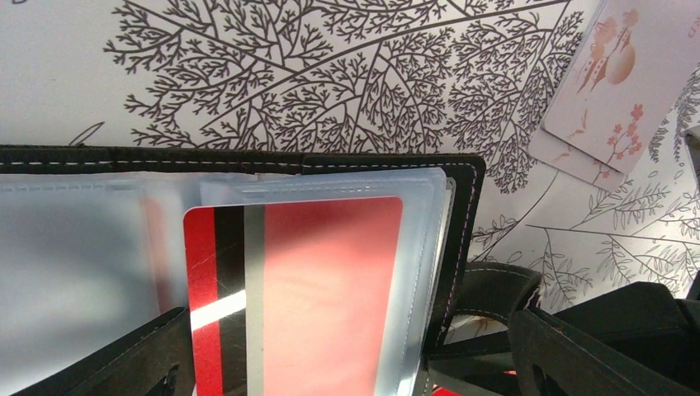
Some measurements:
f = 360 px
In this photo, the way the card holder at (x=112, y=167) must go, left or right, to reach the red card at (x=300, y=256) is right.
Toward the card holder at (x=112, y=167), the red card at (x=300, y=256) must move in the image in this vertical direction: up.
